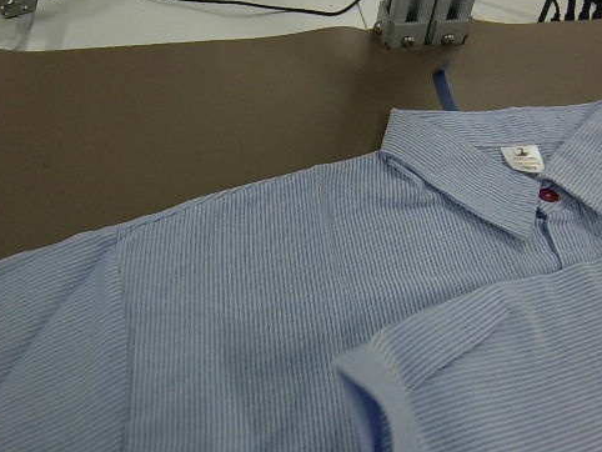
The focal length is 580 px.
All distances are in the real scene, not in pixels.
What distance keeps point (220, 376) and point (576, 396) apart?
0.586ft

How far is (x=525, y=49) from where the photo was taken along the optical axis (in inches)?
18.08

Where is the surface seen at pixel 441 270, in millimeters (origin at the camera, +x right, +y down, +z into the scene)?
(81, 26, 333)

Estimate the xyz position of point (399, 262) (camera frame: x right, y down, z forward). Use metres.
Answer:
(0.057, 0.021, 0.334)

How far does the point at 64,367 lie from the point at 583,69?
0.422 m

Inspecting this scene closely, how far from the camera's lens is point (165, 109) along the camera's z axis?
0.402 meters

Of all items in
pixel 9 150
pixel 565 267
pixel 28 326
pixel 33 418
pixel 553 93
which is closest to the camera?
pixel 33 418

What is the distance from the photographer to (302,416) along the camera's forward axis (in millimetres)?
279

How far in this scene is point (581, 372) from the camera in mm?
296

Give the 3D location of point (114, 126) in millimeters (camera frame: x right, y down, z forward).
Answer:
(-126, -67, 390)

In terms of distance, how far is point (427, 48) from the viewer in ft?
1.472

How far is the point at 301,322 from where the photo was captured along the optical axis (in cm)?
30.8

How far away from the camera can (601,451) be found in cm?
27.3

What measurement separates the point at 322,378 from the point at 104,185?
7.16 inches

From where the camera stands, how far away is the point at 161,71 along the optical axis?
42.5cm

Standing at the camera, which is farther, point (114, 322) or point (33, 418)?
point (114, 322)

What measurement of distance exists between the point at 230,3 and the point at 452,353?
0.510m

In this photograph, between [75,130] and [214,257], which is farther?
[75,130]

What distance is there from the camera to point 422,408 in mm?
282

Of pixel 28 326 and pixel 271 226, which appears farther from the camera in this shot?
pixel 271 226

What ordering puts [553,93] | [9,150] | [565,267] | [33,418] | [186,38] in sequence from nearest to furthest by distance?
1. [33,418]
2. [565,267]
3. [9,150]
4. [553,93]
5. [186,38]

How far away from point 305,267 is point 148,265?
89 mm

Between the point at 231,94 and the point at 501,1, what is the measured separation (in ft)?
1.422
